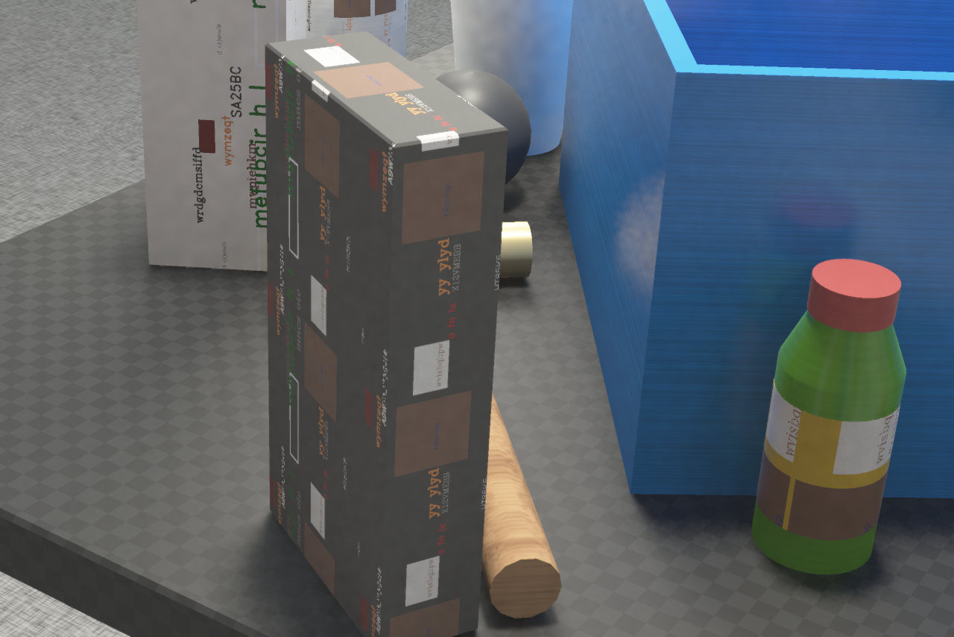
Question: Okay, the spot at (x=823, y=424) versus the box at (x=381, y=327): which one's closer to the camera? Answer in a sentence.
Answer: In this photo, of the spot at (x=823, y=424) and the box at (x=381, y=327), the one closer to the camera is the box at (x=381, y=327).

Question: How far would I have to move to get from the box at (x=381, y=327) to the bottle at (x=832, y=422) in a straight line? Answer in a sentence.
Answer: The distance of the box at (x=381, y=327) from the bottle at (x=832, y=422) is about 0.172 m.

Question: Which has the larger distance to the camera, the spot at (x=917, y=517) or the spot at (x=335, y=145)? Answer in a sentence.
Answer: Of the spot at (x=917, y=517) and the spot at (x=335, y=145), the more remote from the camera is the spot at (x=917, y=517).

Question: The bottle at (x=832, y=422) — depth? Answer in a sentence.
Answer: The bottle at (x=832, y=422) is at a depth of 0.571 m.

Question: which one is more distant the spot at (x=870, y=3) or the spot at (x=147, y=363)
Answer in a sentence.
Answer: Measured from the camera, the farther of the spot at (x=870, y=3) and the spot at (x=147, y=363) is the spot at (x=870, y=3).

